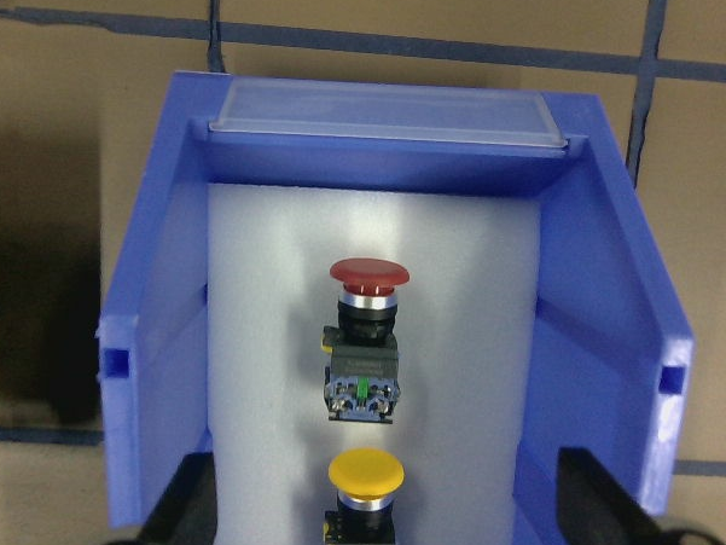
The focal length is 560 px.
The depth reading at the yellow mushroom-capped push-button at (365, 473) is 28.9 centimeters.
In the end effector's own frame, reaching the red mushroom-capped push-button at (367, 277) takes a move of 0.0 centimeters left, 4.2 centimeters up and 10.6 centimeters forward.
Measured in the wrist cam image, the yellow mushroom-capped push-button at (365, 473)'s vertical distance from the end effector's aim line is 6.2 centimeters down.
